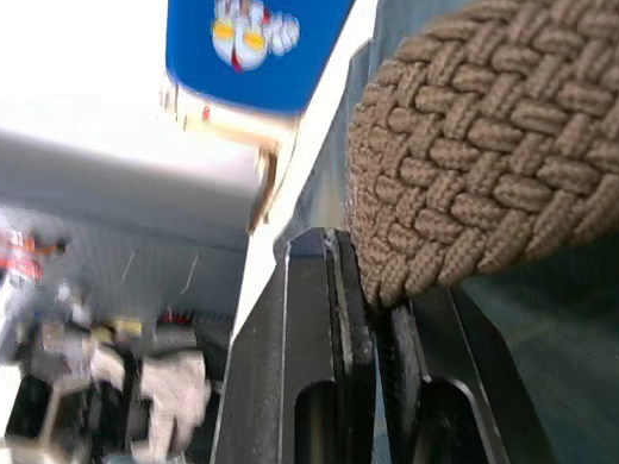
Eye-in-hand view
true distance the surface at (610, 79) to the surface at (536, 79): 0.8 cm
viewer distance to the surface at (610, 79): 5.4 cm
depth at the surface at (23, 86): 90.2 cm
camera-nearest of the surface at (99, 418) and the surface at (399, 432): The surface at (399, 432)
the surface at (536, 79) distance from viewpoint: 5.6 cm
